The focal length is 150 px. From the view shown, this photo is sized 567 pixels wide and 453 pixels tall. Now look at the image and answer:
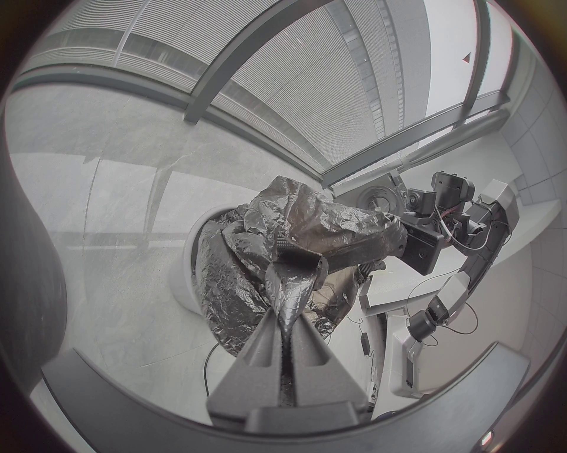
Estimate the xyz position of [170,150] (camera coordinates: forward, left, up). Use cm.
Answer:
(43.1, 40.6, 27.6)

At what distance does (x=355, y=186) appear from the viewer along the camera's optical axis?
1.722m

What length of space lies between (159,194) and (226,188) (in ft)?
0.867

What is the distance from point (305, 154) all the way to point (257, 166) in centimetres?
62.4

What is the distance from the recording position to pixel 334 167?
1.578 meters

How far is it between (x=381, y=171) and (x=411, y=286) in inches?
50.31

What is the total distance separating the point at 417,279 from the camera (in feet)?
3.732

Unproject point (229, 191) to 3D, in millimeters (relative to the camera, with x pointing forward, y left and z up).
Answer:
(598, 226, 148)

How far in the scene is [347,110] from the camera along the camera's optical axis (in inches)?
33.09

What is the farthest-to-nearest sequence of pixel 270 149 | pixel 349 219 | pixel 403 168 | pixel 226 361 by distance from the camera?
pixel 403 168, pixel 270 149, pixel 226 361, pixel 349 219

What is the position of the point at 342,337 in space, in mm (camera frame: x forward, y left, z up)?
(870, -401, -759)

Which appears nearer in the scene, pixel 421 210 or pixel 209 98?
pixel 421 210

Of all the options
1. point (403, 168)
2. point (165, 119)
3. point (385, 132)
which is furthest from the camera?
point (403, 168)

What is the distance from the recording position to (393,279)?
1.356 metres

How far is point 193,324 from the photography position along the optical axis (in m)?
0.322

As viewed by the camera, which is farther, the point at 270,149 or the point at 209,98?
the point at 270,149

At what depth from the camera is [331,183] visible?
163.3cm

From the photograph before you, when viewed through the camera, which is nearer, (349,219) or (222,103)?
(349,219)

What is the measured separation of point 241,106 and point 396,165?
1.726m

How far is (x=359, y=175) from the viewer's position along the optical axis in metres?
1.720

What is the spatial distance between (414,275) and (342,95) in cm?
170.7

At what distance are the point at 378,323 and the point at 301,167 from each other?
2.301m

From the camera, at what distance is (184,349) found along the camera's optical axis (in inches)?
10.80
